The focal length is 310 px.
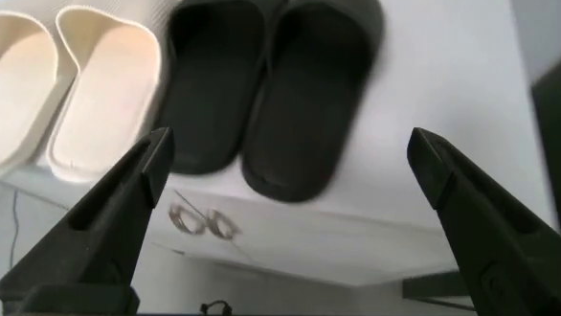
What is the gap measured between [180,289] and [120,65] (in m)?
0.78

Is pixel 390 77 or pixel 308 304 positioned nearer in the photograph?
pixel 390 77

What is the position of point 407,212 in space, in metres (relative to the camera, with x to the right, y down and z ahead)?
(0.106, 0.045, 0.266)

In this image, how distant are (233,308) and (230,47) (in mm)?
798

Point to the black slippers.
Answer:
[274, 87]

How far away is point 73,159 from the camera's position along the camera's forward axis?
0.30 m

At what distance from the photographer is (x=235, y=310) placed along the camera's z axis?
0.90 meters

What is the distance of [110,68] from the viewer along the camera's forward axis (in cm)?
33.5

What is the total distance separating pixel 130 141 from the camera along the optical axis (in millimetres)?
297

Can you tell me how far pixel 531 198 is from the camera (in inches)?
10.36

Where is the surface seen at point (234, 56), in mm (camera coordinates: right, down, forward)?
(-49, -108, 327)

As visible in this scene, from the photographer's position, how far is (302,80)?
309 mm

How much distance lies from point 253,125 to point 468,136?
0.20 m

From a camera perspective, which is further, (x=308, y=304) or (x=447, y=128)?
(x=308, y=304)

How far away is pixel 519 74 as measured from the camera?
1.042 ft

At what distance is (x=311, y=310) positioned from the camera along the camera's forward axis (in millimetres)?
877

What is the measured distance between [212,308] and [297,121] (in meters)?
0.80
